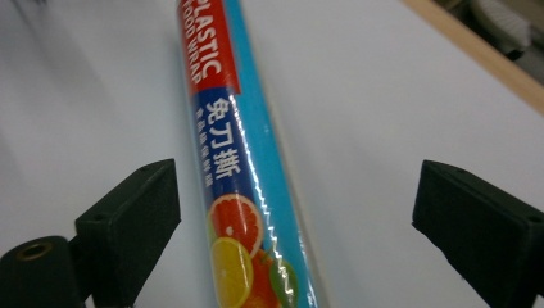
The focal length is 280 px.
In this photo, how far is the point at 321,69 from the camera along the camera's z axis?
27.0 centimetres

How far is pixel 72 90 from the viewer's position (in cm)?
20.9

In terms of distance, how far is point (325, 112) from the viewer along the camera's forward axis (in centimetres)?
24.6

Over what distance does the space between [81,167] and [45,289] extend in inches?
6.20

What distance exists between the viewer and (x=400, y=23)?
33.7cm

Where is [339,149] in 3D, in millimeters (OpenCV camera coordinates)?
(56, -4, 229)

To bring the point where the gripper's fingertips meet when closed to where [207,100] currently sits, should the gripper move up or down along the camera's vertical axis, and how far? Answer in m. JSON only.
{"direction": "up", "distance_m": 0.040}

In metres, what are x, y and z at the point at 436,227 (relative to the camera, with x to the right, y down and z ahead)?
(0.052, 0.023, 0.087)

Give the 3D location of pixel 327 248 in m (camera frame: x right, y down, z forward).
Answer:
(0.039, 0.063, 0.188)

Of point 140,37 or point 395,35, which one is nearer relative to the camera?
point 140,37

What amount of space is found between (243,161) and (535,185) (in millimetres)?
280

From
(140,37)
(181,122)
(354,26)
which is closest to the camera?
(181,122)

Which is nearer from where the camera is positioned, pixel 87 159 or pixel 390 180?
pixel 87 159

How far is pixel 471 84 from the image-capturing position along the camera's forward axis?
0.307 metres

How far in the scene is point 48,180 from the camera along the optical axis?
0.573 ft

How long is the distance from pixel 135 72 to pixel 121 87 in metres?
0.019

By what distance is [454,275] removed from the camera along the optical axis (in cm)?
19.7

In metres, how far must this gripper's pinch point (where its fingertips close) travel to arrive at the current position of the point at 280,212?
0.033

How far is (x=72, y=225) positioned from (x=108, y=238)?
0.135 m

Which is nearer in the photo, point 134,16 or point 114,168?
point 114,168

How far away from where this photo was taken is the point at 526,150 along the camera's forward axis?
274mm

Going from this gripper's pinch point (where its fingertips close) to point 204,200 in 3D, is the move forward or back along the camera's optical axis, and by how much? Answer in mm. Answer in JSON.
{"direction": "forward", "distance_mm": 36}

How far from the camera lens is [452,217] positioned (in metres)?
0.081

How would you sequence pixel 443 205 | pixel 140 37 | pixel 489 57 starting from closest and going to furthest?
pixel 443 205 → pixel 140 37 → pixel 489 57

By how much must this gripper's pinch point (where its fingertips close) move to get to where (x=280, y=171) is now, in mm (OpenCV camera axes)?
(-4, 1, 38)

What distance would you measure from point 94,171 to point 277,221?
5.16 inches

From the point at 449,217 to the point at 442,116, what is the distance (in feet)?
0.756
